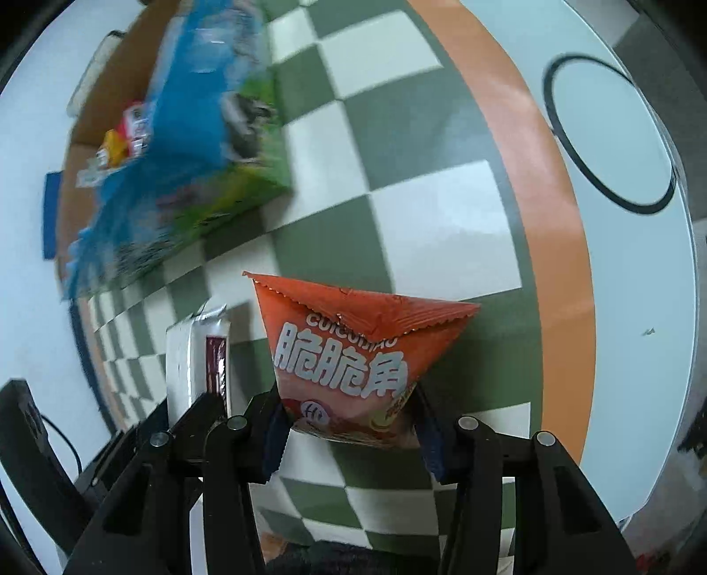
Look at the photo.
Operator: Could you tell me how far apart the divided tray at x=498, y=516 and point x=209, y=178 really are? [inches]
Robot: I don't see the divided tray anywhere in the frame.
Operator: Find the distance between point x=373, y=438 and the camera. [inches]
Robot: 3.5 inches
Operator: Depth to point x=340, y=123, please. [inches]
Robot: 5.9 inches
Operator: Based on this photo, what's the distance between the orange triangular snack bag at x=353, y=349 and point x=536, y=211? [inches]
Robot: 4.9 inches
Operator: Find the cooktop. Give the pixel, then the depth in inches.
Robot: The camera can't see the cooktop from here.
